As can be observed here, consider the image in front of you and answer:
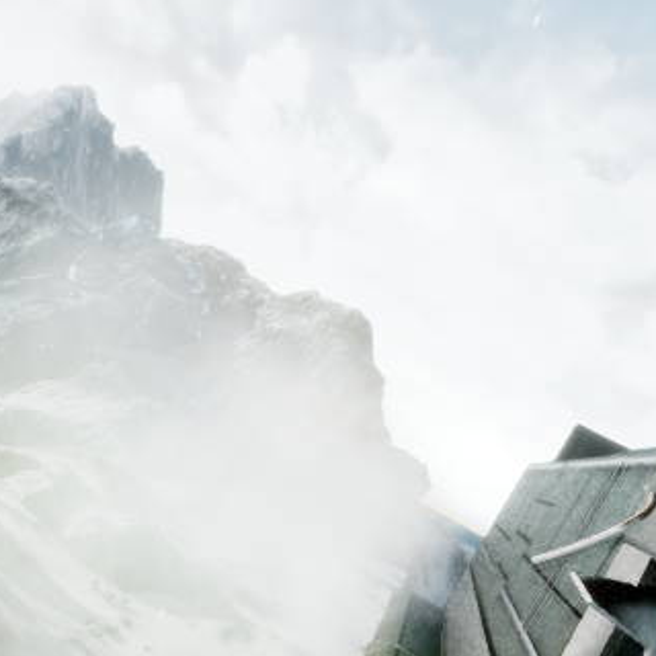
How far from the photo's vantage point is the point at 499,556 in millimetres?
7855

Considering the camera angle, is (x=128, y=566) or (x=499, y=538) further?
(x=499, y=538)

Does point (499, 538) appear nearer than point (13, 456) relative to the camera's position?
No

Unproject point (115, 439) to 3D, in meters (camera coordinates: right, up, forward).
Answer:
(-3.95, -2.07, 11.55)

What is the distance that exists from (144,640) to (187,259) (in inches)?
670

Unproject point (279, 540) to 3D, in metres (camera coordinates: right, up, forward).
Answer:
(-0.79, -3.37, 9.91)

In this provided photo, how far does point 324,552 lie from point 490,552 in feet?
9.60

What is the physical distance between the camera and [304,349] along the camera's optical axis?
53.5 ft

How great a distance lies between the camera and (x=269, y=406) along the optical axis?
1496 cm

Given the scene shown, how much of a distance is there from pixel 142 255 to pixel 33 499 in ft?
42.7

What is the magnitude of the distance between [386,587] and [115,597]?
257 inches

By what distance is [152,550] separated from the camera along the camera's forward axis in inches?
243

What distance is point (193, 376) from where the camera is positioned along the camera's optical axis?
15466 millimetres

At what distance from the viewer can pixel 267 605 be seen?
21.5ft

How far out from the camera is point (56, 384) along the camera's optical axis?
43.5 ft

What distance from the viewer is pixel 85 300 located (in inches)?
602

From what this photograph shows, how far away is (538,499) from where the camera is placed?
7.62m

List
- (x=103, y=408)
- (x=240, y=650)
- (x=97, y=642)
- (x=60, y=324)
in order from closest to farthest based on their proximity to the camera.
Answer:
(x=97, y=642), (x=240, y=650), (x=103, y=408), (x=60, y=324)

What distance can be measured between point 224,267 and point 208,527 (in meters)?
14.4

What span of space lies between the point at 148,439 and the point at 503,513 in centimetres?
683

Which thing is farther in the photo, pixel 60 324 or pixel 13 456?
pixel 60 324

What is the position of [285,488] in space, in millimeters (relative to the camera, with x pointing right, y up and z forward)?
(-913, -3347, 13118)

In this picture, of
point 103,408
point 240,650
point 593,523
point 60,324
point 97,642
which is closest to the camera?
point 97,642
